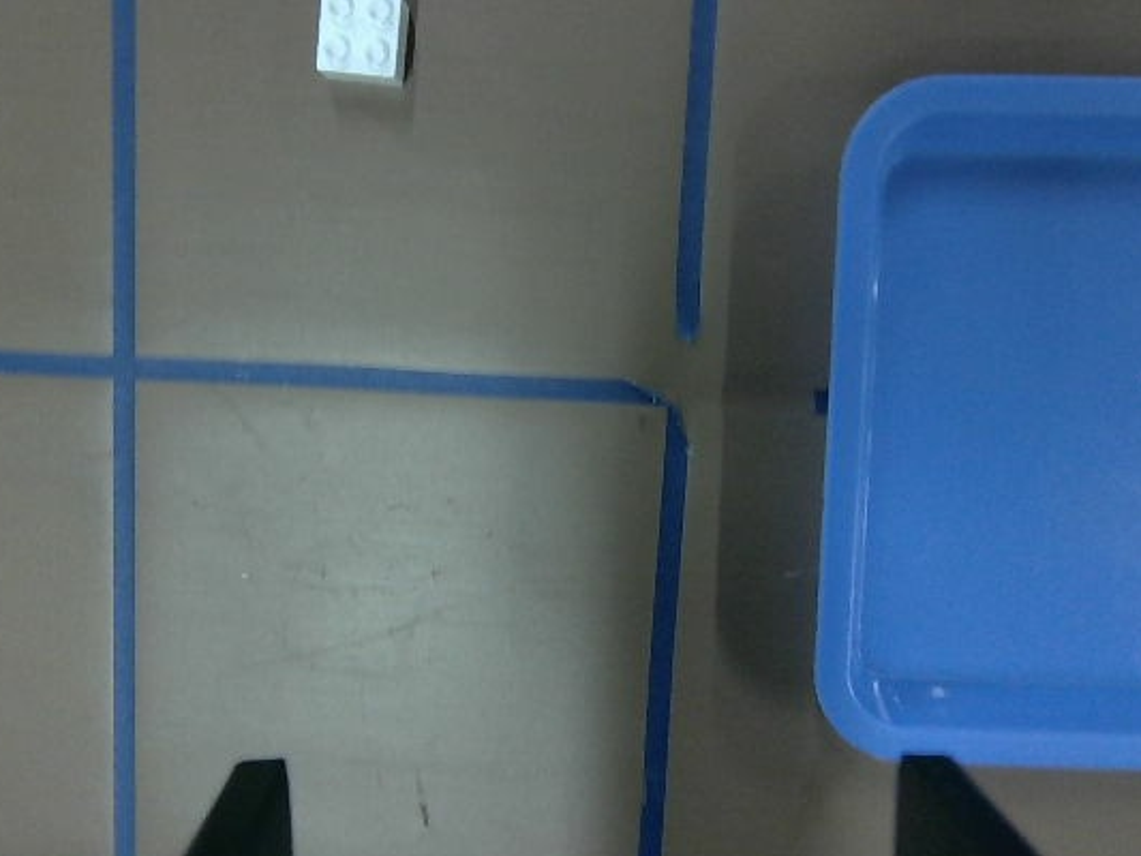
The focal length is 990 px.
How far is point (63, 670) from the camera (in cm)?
45.0
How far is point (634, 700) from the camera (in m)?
0.44
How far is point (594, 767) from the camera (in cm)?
44.2
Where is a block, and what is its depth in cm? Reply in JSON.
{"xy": [360, 39], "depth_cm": 39.7}
